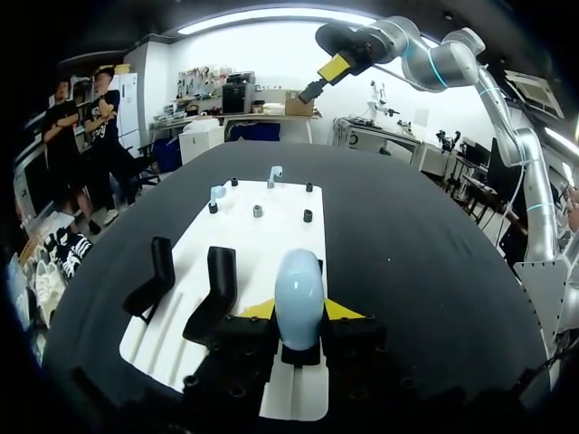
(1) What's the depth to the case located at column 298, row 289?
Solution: Maybe 8cm.
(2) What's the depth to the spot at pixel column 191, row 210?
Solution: Maybe 24cm.
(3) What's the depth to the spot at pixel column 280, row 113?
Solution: Maybe 210cm.
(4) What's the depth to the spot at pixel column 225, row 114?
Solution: Maybe 218cm.
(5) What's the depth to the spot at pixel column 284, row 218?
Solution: Maybe 23cm.
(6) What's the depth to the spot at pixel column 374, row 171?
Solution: Maybe 44cm.
